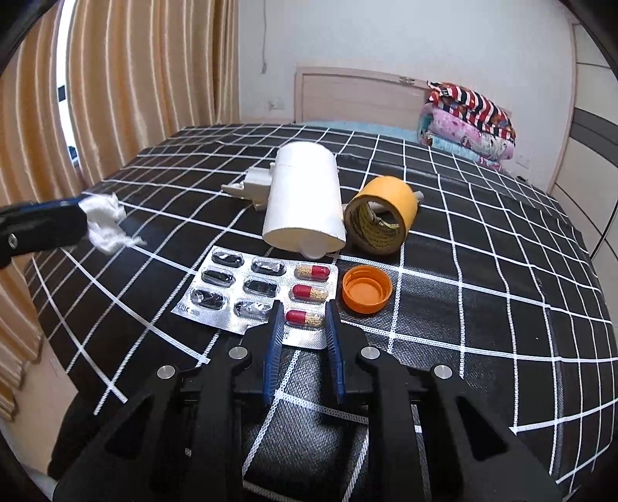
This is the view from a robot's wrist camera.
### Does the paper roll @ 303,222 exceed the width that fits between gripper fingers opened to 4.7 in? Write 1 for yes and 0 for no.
0

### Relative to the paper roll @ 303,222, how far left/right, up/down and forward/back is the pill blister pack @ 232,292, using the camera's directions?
1.7 in left / 1.7 in down / 0.3 in back.

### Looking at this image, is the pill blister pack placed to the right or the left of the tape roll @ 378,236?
Left.

